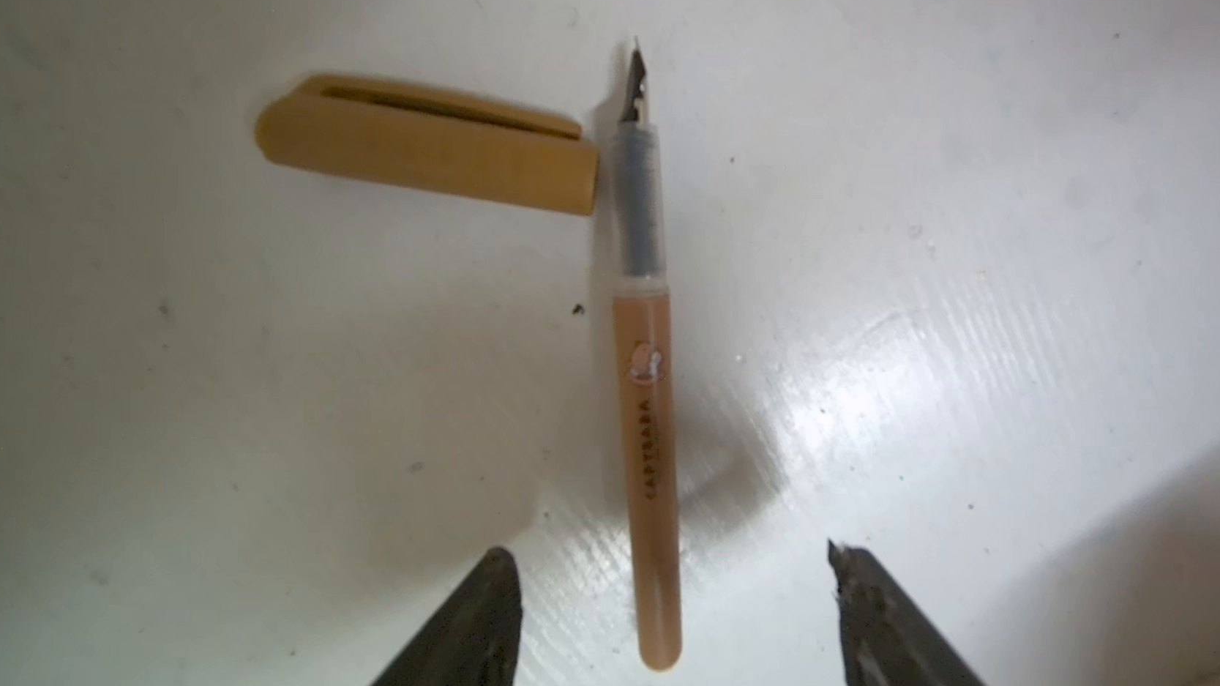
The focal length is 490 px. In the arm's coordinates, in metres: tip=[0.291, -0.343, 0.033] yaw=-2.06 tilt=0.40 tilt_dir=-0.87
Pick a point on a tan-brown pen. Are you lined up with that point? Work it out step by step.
Tan-brown pen: pixel (641, 288)
Where the gripper would land: (666, 533)
Offset right in the picture: about -0.005 m
Offset up in the picture: about 0.052 m
Picture right, in the arm's axes = (cos(yaw), sin(yaw)) = (cos(-2.06), sin(-2.06)) = (-0.470, -0.883)
Picture up, in the arm's axes = (-sin(yaw), cos(yaw)) = (0.883, -0.470)
Move = offset right * picture right + offset up * picture up = -0.005 * (-0.470, -0.883) + 0.052 * (0.883, -0.470) = (0.048, -0.020) m
Goal = tip + move = (0.291, -0.343) + (0.048, -0.020) = (0.339, -0.363) m
Distance to move = sqrt(0.048^2 + (-0.020)^2) = 0.052 m
Lined up (within 0.02 m)? 0.052 >= 0.02, so no
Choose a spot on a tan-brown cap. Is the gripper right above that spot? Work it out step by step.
Tan-brown cap: pixel (353, 127)
Where the gripper would land: (666, 533)
Offset right in the picture: about -0.056 m
Offset up in the picture: about 0.080 m
Picture right, in the arm's axes = (cos(yaw), sin(yaw)) = (cos(-2.06), sin(-2.06)) = (-0.470, -0.883)
Picture up, in the arm's axes = (-sin(yaw), cos(yaw)) = (0.883, -0.470)
Move = offset right * picture right + offset up * picture up = -0.056 * (-0.470, -0.883) + 0.080 * (0.883, -0.470) = (0.097, 0.012) m
Goal = tip + move = (0.291, -0.343) + (0.097, 0.012) = (0.388, -0.331) m
Distance to move = sqrt(0.097^2 + 0.012^2) = 0.098 m
Lined up (within 0.02 m)? 0.098 >= 0.02, so no
